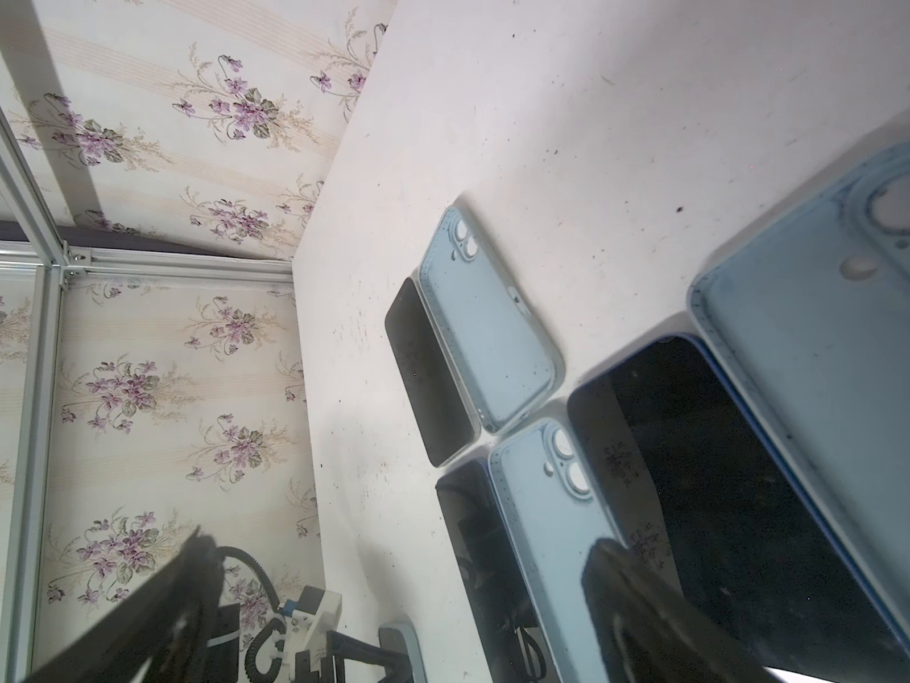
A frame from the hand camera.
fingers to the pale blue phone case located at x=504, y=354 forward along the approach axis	16.1 centimeters.
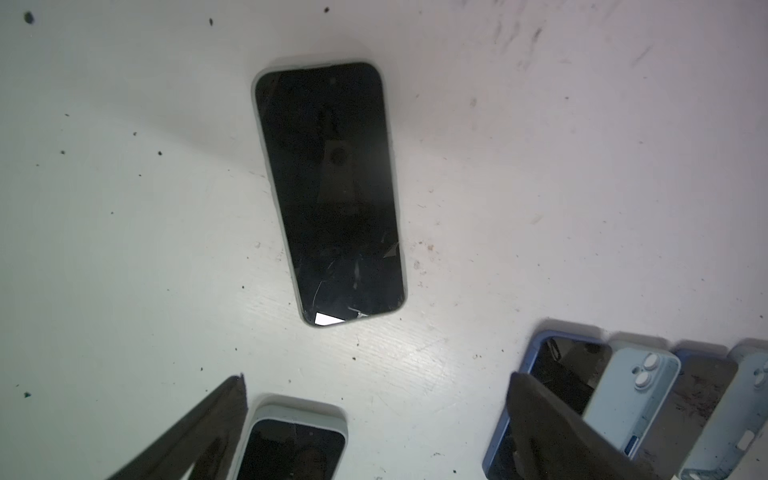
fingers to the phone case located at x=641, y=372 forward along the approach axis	10.3 centimeters.
